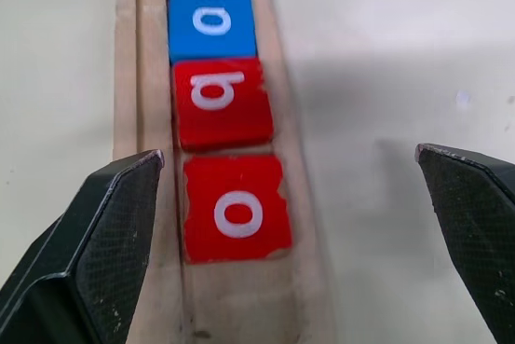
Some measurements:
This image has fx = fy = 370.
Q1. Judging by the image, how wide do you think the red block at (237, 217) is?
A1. Roughly 2.8 centimeters.

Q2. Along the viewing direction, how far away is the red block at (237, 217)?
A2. Roughly 10.4 centimeters.

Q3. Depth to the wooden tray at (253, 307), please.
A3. Depth: 10.0 centimeters.

